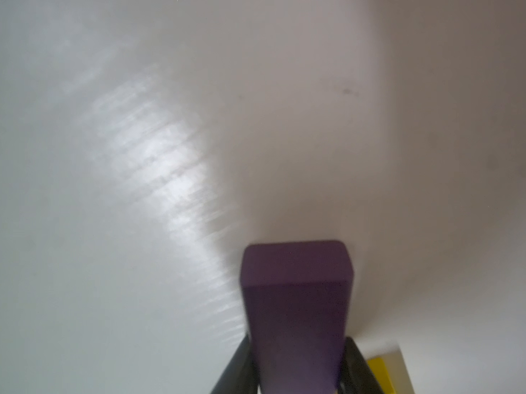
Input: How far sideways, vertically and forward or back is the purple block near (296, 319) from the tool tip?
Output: left by 1 mm / up by 32 mm / back by 14 mm
